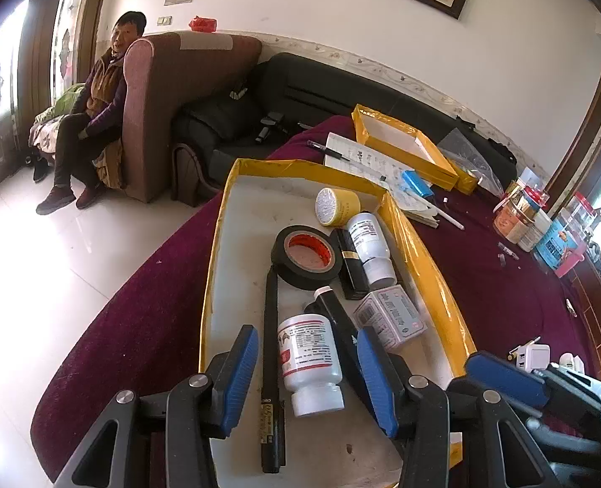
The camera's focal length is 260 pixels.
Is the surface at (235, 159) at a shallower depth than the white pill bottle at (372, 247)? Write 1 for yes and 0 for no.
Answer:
0
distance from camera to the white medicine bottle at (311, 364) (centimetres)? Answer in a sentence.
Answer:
The z-distance from the camera to the white medicine bottle at (311, 364) is 13.2 cm.
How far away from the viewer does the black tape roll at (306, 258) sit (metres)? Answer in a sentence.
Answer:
The black tape roll at (306, 258) sits 0.224 m from the camera.
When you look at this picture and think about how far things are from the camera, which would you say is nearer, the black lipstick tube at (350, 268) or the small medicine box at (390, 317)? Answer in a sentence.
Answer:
Of the black lipstick tube at (350, 268) and the small medicine box at (390, 317), the lower depth value goes to the small medicine box.
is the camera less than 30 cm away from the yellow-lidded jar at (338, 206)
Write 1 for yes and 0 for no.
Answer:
1
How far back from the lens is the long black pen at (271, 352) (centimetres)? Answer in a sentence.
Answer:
The depth of the long black pen at (271, 352) is 15.6 cm.
